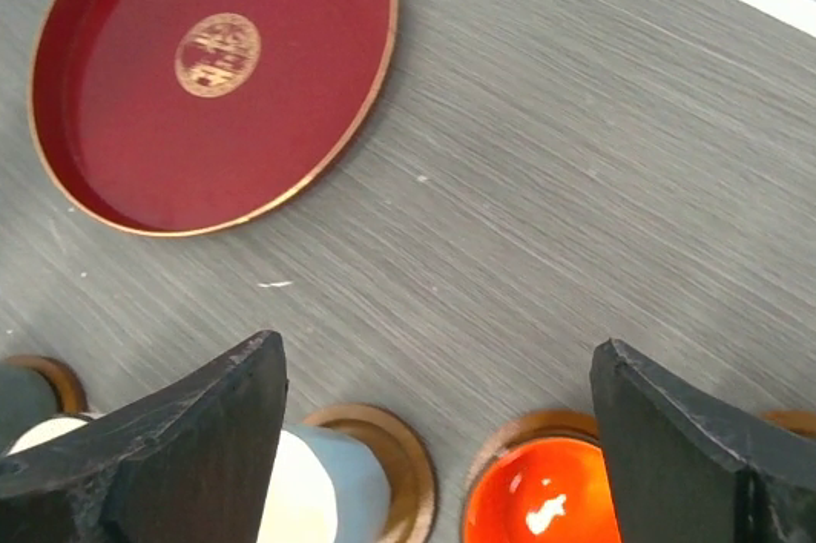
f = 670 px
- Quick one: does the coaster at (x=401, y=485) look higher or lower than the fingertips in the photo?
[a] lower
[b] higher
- a
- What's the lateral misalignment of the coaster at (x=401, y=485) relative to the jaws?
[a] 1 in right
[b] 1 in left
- b
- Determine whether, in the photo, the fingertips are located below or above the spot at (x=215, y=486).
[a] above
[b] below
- a
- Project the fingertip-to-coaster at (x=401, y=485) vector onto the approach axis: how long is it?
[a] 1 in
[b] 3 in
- b
